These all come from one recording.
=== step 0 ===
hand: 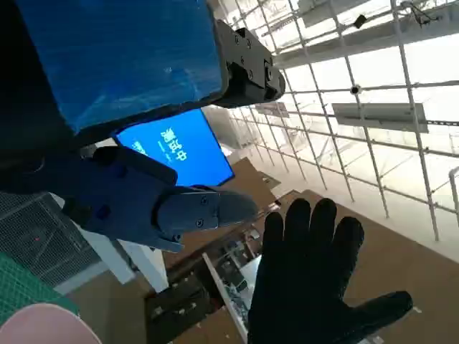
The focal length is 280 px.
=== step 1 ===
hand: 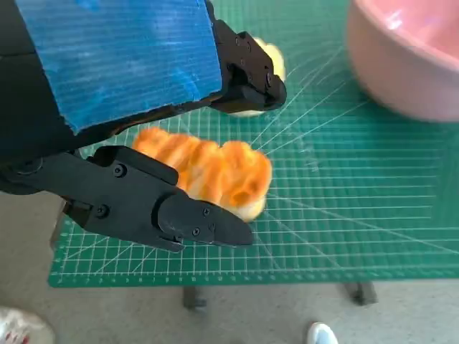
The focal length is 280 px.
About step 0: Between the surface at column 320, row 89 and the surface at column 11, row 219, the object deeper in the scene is the surface at column 320, row 89.
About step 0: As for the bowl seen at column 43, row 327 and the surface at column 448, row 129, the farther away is the surface at column 448, row 129.
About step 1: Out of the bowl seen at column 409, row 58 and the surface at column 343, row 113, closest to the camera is the bowl seen at column 409, row 58.
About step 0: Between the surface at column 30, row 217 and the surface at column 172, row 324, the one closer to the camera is the surface at column 30, row 217.
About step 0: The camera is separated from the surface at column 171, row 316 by 8.5 feet.
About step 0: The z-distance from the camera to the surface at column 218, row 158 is 4.1 feet.
